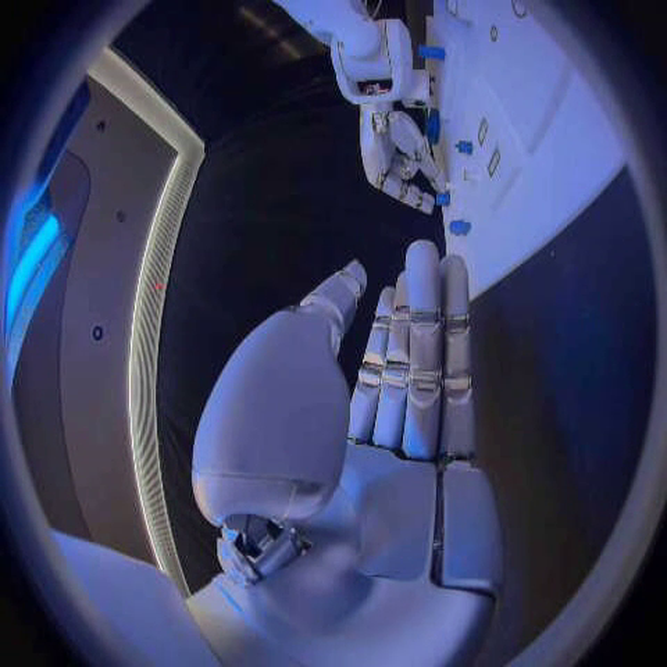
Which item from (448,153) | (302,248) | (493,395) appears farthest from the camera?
(302,248)

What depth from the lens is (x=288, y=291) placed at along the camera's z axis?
687 mm

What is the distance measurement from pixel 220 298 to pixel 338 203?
0.636 meters

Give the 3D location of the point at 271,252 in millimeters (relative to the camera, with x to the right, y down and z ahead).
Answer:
(-270, -274, 723)

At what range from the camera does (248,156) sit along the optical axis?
88.0cm

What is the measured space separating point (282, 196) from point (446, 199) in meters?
0.736

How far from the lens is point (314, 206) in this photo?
2.251ft

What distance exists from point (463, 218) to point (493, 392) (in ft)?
0.609

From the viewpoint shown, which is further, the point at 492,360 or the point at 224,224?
the point at 224,224

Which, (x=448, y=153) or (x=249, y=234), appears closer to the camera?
(x=448, y=153)

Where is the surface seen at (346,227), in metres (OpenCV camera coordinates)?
(0.036, -0.311, 0.635)

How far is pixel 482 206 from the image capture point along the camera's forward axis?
150 mm

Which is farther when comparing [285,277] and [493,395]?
[285,277]

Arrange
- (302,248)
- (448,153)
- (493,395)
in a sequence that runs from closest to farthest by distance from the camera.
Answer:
(493,395) < (448,153) < (302,248)

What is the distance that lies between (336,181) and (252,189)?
48.5 centimetres

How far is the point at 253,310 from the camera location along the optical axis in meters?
0.716

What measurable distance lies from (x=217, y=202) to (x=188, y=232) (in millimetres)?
307

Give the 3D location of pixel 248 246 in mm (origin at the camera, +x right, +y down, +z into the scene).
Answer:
(-409, -325, 772)

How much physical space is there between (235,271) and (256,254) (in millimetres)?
129

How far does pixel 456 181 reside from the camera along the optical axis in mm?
206

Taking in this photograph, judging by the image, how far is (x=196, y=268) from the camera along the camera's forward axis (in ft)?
2.919

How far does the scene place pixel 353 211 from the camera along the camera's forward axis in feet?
2.079

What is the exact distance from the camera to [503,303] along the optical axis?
13.4 centimetres
